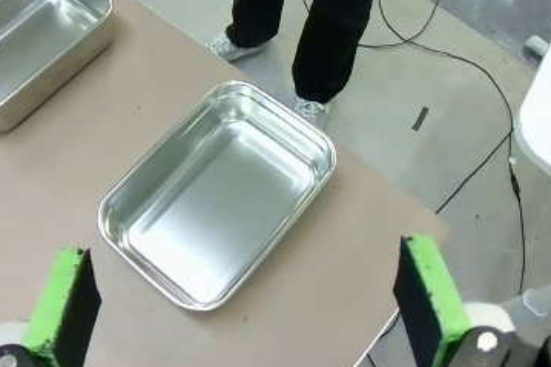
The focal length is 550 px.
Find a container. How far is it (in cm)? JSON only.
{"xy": [201, 211], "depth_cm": 48.2}
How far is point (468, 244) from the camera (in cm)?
134.1
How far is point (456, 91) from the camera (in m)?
1.58
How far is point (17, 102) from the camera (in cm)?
49.6
